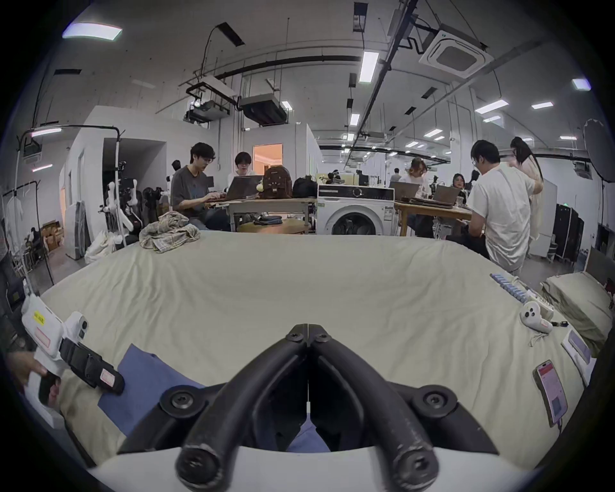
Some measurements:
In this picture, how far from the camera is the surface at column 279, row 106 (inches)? about 174.2 inches
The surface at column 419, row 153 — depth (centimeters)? about 627.1 centimeters
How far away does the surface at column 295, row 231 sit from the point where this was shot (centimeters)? about 164.4 centimeters
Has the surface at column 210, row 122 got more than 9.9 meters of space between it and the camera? nope
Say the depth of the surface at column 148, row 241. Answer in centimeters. about 72.4 centimeters
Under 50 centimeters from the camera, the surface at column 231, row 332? yep
